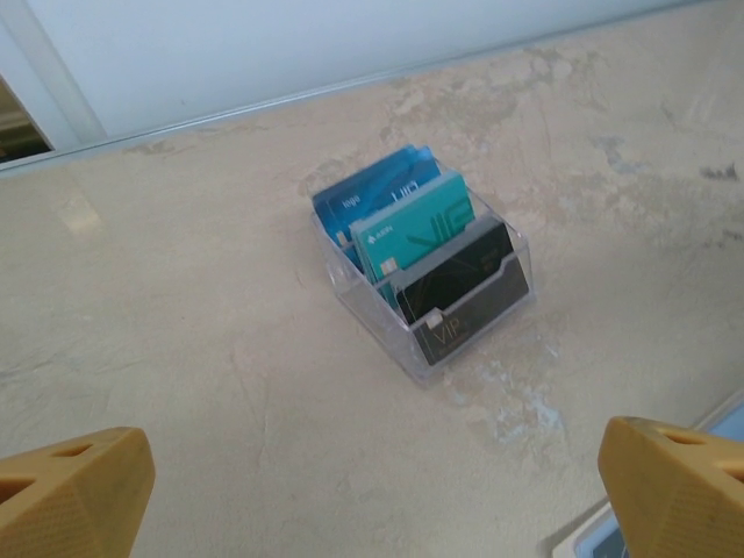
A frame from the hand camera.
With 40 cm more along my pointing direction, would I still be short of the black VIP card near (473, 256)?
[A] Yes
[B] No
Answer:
B
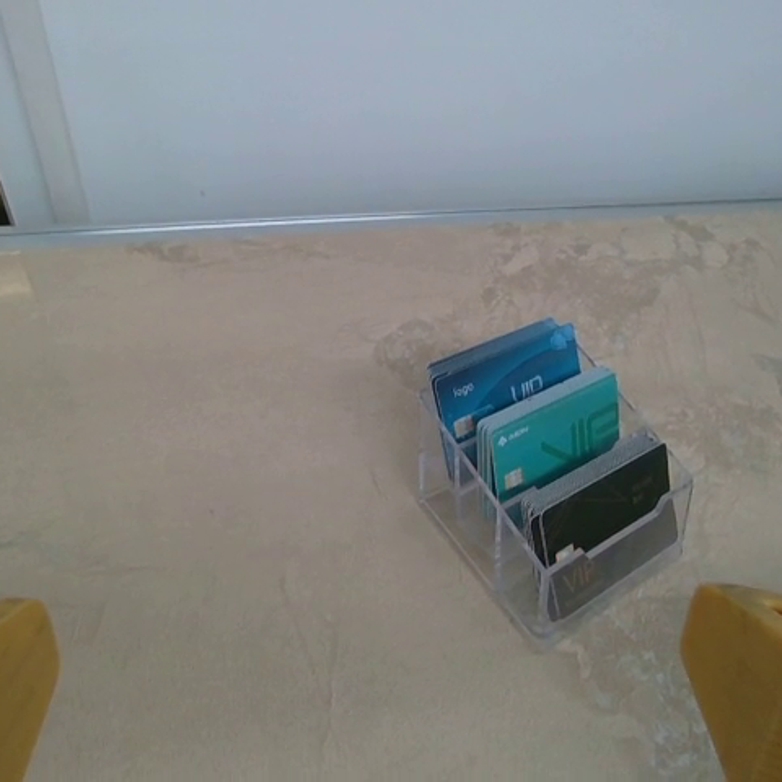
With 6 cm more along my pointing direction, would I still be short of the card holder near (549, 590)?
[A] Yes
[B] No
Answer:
A
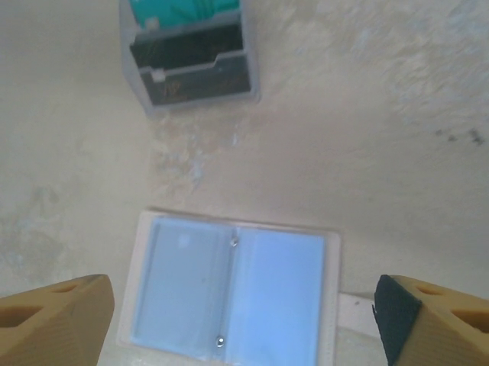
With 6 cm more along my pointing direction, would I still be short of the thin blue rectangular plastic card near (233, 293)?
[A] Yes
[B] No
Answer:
A
